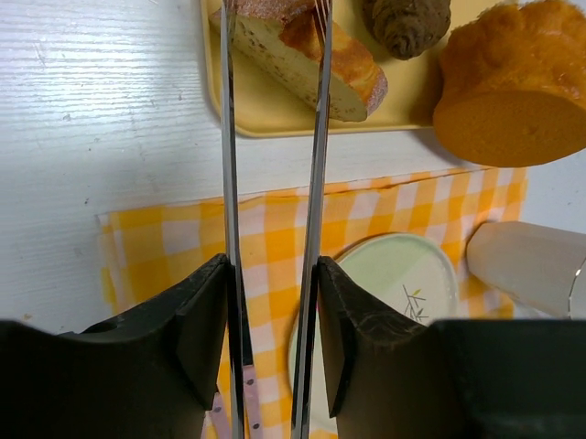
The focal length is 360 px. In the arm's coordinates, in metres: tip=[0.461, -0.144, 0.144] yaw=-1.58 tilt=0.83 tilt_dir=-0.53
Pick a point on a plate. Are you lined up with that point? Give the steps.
Plate: pixel (267, 112)
Where the gripper would land, going straight down: (200, 219)
Gap right in the image ≈ 0.053 m
Gap up in the image ≈ 0.073 m
Image right, in the arm's axes = (cos(yaw), sin(yaw)) = (cos(-1.58), sin(-1.58)) = (-0.009, -1.000)
Image up, in the arm's axes = (-sin(yaw), cos(yaw)) = (1.000, -0.009)
Move = gap right × image right + gap up × image up = 0.053 × (-0.009, -1.000) + 0.073 × (1.000, -0.009) = (0.073, -0.054) m
Target = tip + move = (0.461, -0.144) + (0.073, -0.054) = (0.534, -0.198) m
Distance to move = √(0.073² + (-0.054)²) = 0.091 m
Lined up (within 0.02 m)? 0.091 ≥ 0.02, so no
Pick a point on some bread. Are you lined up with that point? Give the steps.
Bread: pixel (276, 29)
Where the gripper would land, going straight down: (200, 219)
Gap right in the image ≈ 0.028 m
Gap up in the image ≈ 0.108 m
Image right, in the arm's axes = (cos(yaw), sin(yaw)) = (cos(-1.58), sin(-1.58)) = (-0.009, -1.000)
Image up, in the arm's axes = (-sin(yaw), cos(yaw)) = (1.000, -0.009)
Move = gap right × image right + gap up × image up = 0.028 × (-0.009, -1.000) + 0.108 × (1.000, -0.009) = (0.108, -0.029) m
Target = tip + move = (0.461, -0.144) + (0.108, -0.029) = (0.569, -0.173) m
Distance to move = √(0.108² + (-0.029)²) = 0.112 m
Lined up (within 0.02 m)? 0.112 ≥ 0.02, so no
